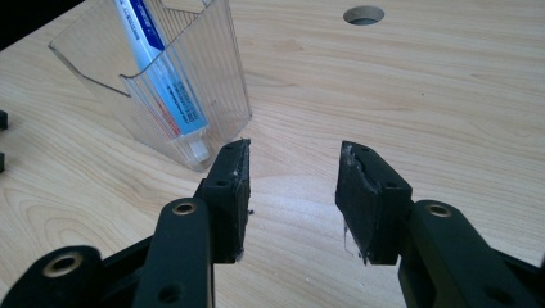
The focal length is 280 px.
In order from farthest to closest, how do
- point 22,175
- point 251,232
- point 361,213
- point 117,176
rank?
point 22,175, point 117,176, point 251,232, point 361,213

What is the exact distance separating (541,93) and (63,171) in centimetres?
43.5

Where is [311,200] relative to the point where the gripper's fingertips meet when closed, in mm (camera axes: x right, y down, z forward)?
(21, 28, 95)

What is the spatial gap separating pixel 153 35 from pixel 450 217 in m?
0.214

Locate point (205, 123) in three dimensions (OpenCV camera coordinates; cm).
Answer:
(-5.3, -2.4, 22.1)

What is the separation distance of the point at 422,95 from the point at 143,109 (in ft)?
0.763

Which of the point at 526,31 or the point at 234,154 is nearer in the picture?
the point at 234,154

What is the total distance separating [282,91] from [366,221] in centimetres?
22.4

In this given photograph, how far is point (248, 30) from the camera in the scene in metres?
0.374

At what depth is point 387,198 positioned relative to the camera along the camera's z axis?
73mm

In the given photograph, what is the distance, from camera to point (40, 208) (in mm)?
246

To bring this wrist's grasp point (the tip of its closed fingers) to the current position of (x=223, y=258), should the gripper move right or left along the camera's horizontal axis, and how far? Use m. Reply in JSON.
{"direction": "left", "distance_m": 0.023}

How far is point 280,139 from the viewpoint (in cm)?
24.8

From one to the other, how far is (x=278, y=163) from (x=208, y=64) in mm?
94

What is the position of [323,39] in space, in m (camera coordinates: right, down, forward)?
(0.061, -0.137, 0.333)

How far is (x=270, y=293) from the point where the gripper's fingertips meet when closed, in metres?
0.102

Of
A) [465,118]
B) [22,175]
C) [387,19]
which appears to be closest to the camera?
[465,118]

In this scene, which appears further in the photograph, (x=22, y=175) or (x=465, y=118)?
(x=22, y=175)

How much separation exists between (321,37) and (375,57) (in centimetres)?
7.4

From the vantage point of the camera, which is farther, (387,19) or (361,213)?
(387,19)

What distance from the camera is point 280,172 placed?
22.7cm

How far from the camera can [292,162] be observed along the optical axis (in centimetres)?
23.1

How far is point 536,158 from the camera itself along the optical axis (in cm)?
19.8

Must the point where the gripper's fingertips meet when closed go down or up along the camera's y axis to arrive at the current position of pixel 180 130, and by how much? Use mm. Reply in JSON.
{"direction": "up", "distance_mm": 24}

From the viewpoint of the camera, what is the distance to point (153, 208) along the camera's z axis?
0.742 feet

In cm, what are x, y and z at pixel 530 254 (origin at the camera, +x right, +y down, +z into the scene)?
(15.1, 5.9, 16.3)

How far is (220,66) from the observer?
20.6 cm
